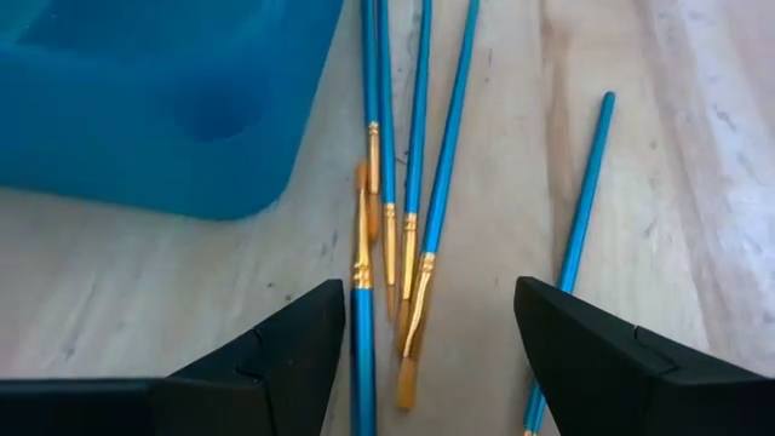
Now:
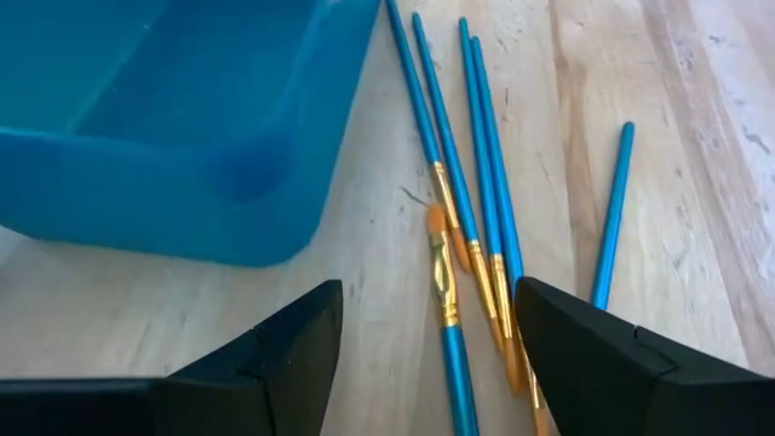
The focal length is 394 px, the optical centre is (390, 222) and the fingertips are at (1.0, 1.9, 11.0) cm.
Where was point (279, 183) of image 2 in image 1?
[251, 118]
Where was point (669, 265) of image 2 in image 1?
[639, 234]
